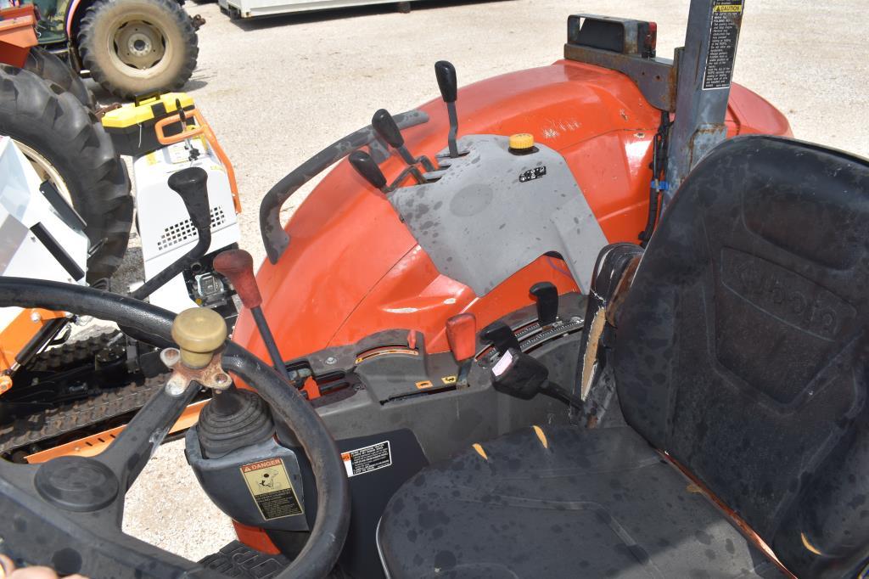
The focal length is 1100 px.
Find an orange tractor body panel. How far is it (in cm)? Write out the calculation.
Position in the image: (390, 265)
Edges: (238, 330), (742, 87)
Size in the image = sqrt((742 - 238)**2 + (330 - 87)**2) = 560 px
Real size ~ 85.7 cm
Distance = focal length * real size / size in the image = 1100 * 85.7 / 560 = 168.3 cm
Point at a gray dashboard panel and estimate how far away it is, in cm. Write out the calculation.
Position in the image: (501, 215)
Edges: (391, 203), (600, 227)
Size in the image = sqrt((600 - 391)**2 + (227 - 203)**2) = 210 px
Real size ~ 30.6 cm
Distance = focal length * real size / size in the image = 1100 * 30.6 / 210 = 160.3 cm
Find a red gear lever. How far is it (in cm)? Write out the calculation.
Position in the image: (249, 296)
Edges: (227, 250), (288, 378)
Size in the image = sqrt((288 - 227)**2 + (378 - 250)**2) = 142 px
Real size ~ 18.5 cm
Distance = focal length * real size / size in the image = 1100 * 18.5 / 142 = 143.3 cm
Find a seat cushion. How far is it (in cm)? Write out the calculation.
Position in the image: (563, 513)
Edges: (389, 509), (777, 572)
Size in the image = sqrt((777 - 389)**2 + (572 - 509)**2) = 393 px
Real size ~ 51.5 cm
Distance = focal length * real size / size in the image = 1100 * 51.5 / 393 = 144.1 cm
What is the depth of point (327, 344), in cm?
161.2
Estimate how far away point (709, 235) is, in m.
1.408
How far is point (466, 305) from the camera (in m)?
1.627
